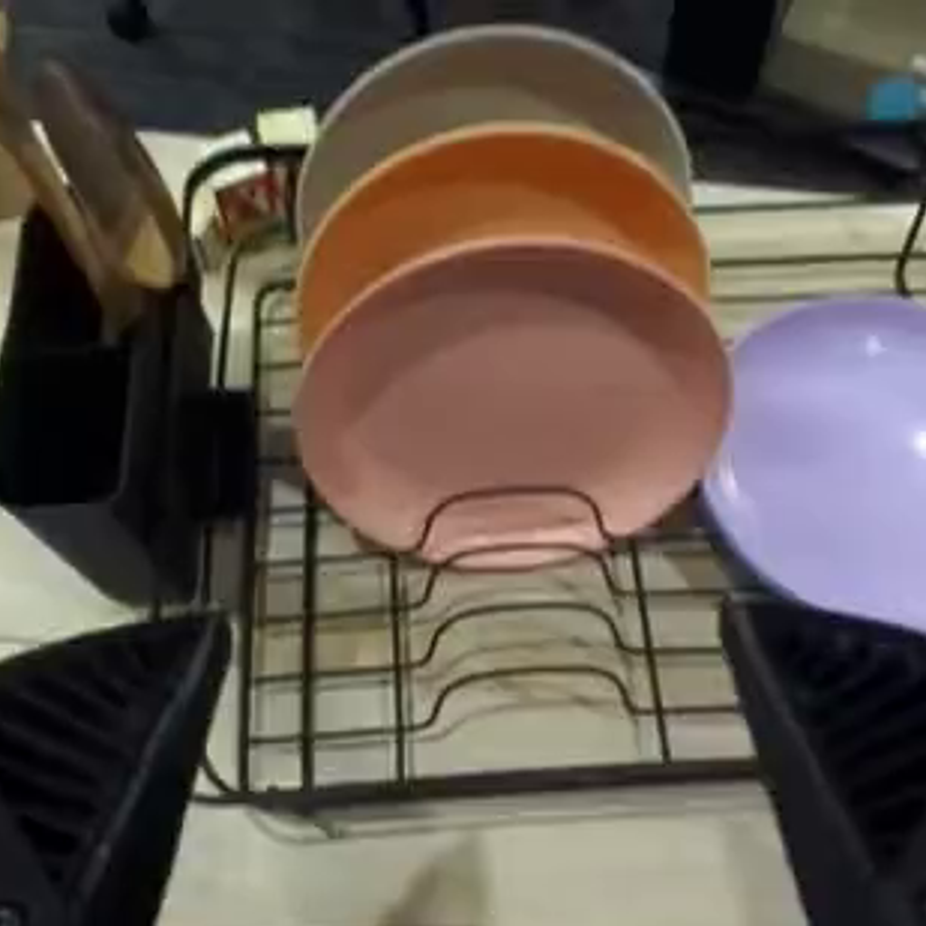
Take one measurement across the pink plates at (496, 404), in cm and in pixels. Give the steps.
True size ≈ 17.4 cm
Endpoints: (298, 404), (729, 404)
Apparent size = 729 - 298 = 431 px
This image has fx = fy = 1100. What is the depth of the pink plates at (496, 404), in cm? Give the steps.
Distance from the camera = focal length · true size / apparent size = 1100 · 17.4 / 431 = 44.4 cm
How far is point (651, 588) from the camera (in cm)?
50.3
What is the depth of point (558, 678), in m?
0.48
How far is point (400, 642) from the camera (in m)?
0.49
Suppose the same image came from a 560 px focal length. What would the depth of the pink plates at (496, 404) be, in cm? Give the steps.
Distance from the camera = focal length · true size / apparent size = 560 · 17.4 / 431 = 22.6 cm
